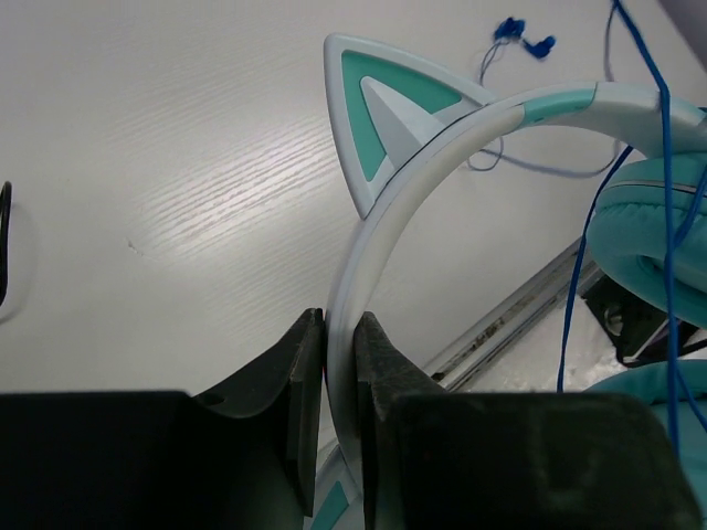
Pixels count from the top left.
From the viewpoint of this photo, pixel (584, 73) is 467 mm away.
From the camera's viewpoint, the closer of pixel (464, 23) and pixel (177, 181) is pixel (177, 181).
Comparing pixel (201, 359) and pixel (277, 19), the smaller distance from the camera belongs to pixel (201, 359).
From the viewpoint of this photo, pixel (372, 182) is 123 mm away.
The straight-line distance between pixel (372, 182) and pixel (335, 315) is 40 mm.
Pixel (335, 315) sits 126 mm from the camera.
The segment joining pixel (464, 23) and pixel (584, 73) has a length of 151 mm.
